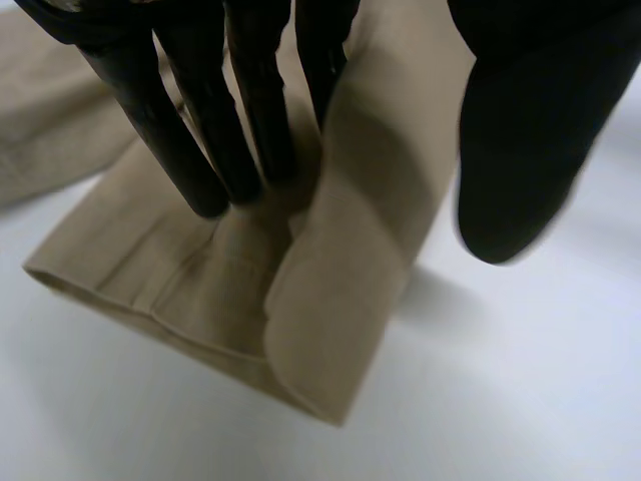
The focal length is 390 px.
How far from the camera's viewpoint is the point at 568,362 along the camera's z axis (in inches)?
7.58

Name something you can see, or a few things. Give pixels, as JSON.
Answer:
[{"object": "cloth", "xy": [351, 200]}]

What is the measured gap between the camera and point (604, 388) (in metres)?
0.186

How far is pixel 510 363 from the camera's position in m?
0.195

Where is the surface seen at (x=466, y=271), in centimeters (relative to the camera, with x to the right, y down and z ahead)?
(8.0, 1.5, 21.7)

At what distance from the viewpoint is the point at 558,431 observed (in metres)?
0.180

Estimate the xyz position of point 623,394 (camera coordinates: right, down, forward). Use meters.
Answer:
(0.143, 0.071, 0.184)

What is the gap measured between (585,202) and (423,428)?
160 mm

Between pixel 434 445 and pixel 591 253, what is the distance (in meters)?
0.135

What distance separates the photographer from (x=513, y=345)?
0.650ft

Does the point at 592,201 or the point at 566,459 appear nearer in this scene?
the point at 566,459

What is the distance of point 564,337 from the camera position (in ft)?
0.649

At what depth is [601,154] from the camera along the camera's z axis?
239 mm

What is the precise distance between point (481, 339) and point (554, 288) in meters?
0.050

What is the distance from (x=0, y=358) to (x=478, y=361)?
262mm

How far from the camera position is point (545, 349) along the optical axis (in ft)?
0.643
